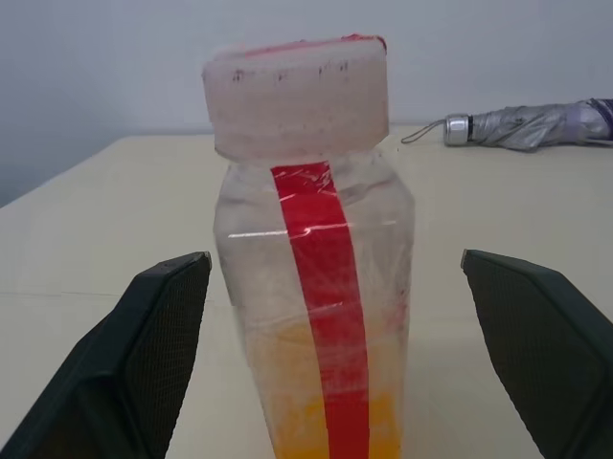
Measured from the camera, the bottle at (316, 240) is 3.2 inches away.
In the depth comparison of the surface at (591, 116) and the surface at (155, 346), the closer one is the surface at (155, 346).
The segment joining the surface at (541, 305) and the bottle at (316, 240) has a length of 1.8 inches.
